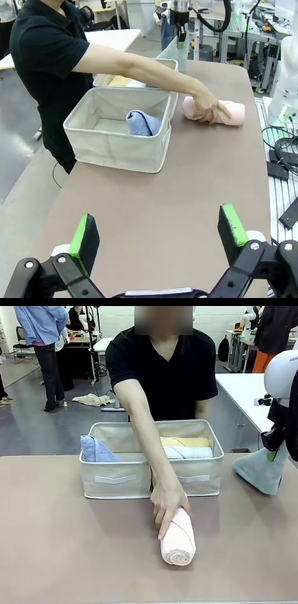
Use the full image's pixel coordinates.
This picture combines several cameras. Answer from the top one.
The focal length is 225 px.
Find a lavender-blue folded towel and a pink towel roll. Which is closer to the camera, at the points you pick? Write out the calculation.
Lavender-blue folded towel: pixel (142, 122), depth ≈ 56.0 cm
Pink towel roll: pixel (237, 114), depth ≈ 69.9 cm
Compare the depths: 56.0 < 69.9
Closer to the camera: lavender-blue folded towel
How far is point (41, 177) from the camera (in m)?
1.819
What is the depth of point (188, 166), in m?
0.650
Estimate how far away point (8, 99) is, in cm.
285.8
